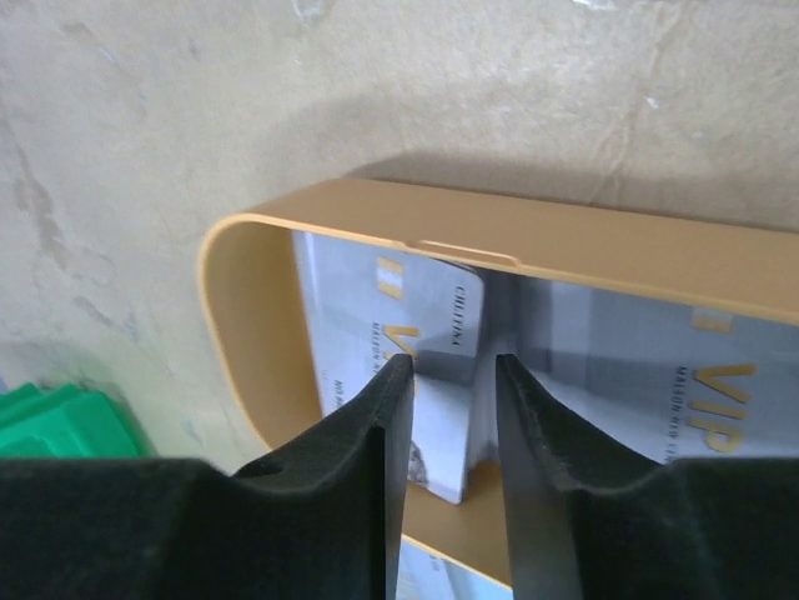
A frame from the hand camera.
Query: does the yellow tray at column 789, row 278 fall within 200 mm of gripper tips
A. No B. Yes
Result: B
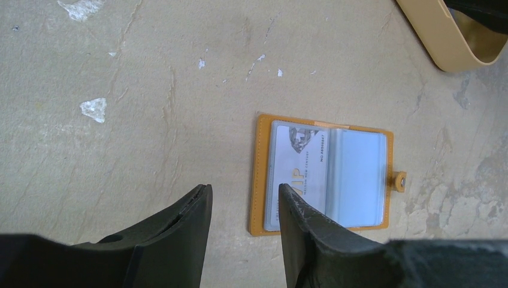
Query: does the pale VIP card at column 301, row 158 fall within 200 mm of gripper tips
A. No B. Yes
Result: B
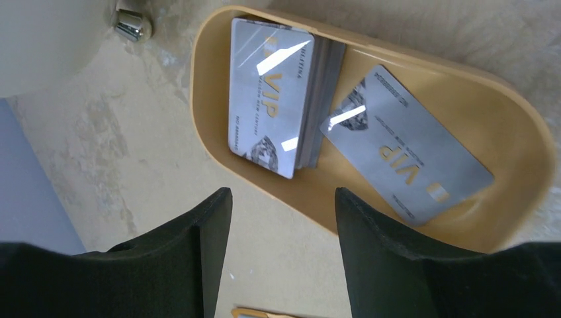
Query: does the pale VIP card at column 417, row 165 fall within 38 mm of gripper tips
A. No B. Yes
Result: A
